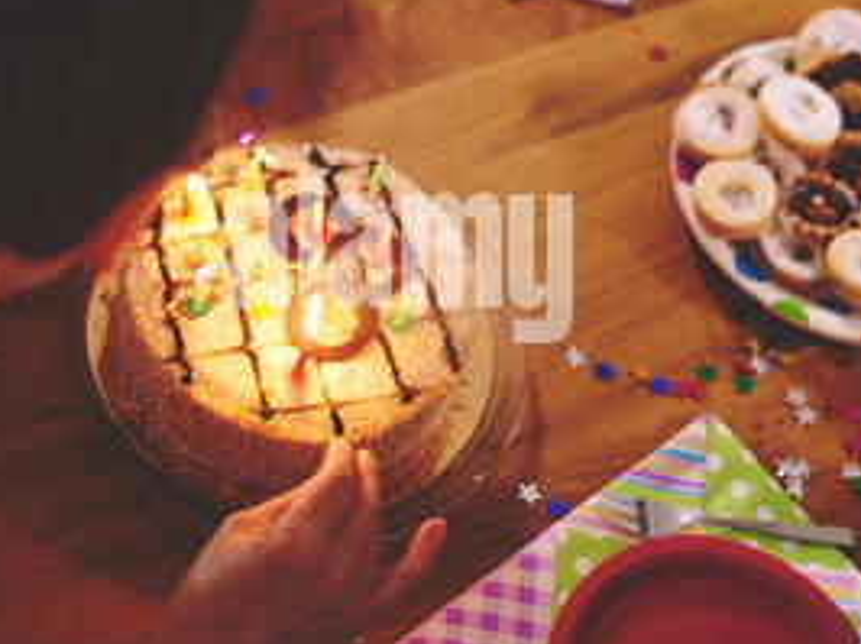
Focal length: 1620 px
Prompt: need width of the birthday cake at (283,322)
Roughly is fine. Write numbers in words.
Response: Two hundred fifteen millimetres.

Prompt: Please identify which of the birthday cake at (283,322) and the plate of donut at (827,169) is nearest the camera.
Response: The birthday cake.

Prompt: So how far is the striped napkin at (558,558) from the white plate at (759,273)? Roughly is fine. Write numbers in words.
Response: Two hundred thirty-five millimetres.

